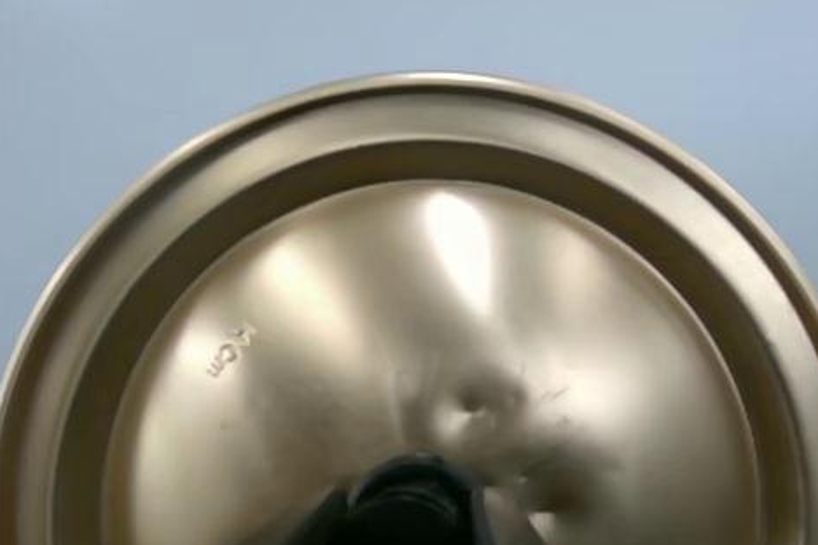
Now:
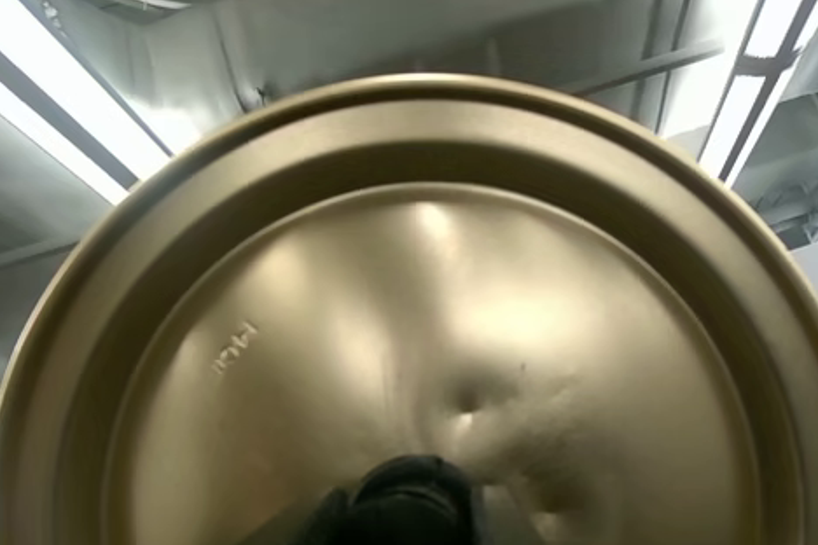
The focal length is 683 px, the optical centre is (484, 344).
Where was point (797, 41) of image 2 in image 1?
out of view
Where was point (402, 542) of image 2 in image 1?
moved
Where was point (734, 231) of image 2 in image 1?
moved
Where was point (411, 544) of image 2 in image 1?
moved
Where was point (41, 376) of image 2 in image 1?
moved
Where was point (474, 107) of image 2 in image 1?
moved
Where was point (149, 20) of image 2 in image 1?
out of view
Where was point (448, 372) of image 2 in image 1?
moved
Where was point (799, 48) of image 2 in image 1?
out of view
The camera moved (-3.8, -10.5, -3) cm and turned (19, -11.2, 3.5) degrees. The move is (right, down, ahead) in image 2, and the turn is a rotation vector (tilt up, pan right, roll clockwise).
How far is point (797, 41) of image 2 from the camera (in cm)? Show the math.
Match in image 1: out of view, so can't triangulate
Estimated depth ≈ 200.9 cm
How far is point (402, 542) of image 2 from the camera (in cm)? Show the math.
Match in image 1: it moved, so can't triangulate
Estimated depth ≈ 11.2 cm
